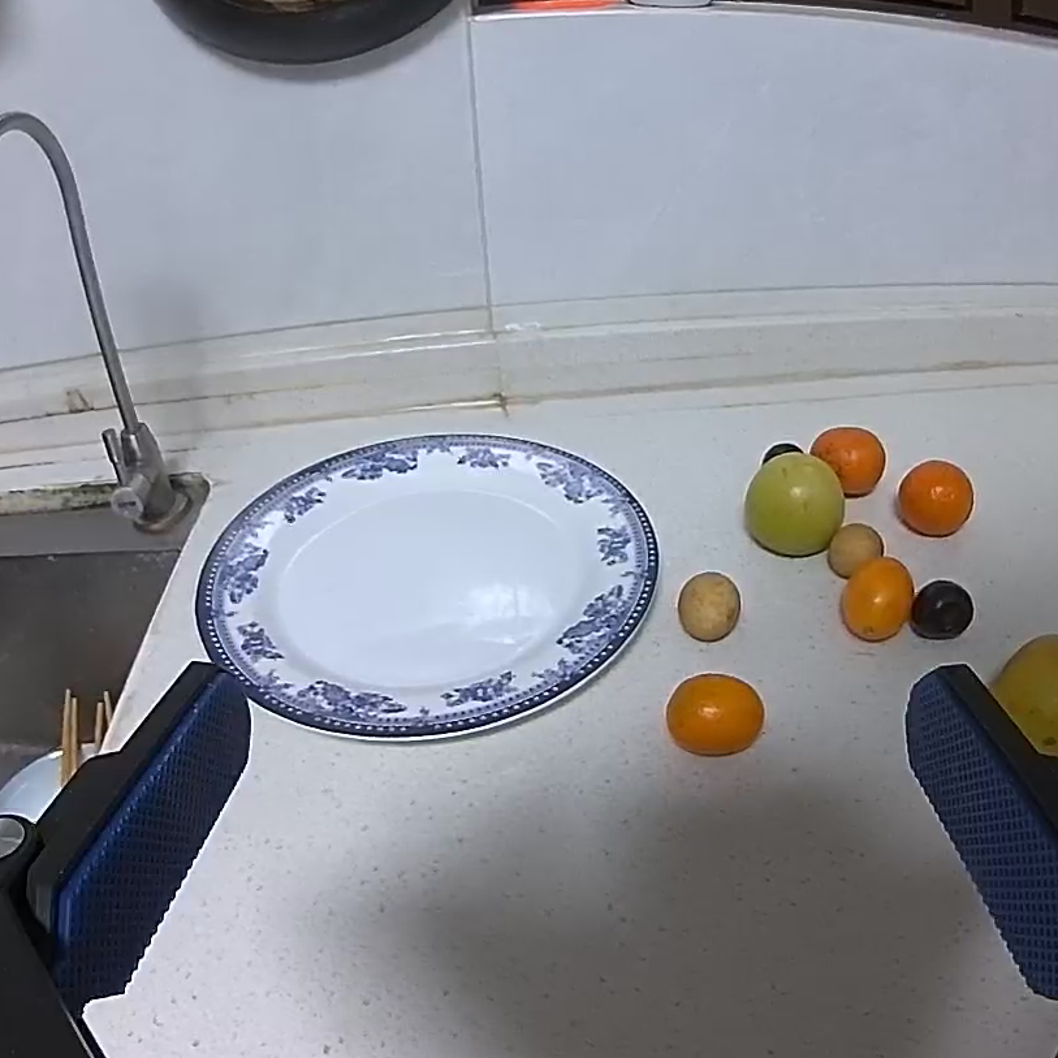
Work out whether the orange at column 713, row 712 or the blue-patterned white plate at column 431, row 583 is the more distant one. Answer in a sentence. The blue-patterned white plate lies farther out.
how wide the green apple at column 793, row 495 is, in cm? Tell me briefly. Just about 4.8 centimetres.
Camera-to-green apple at column 793, row 495 range, in cm? Answer in a sentence. The green apple at column 793, row 495 sits about 36.6 centimetres away.
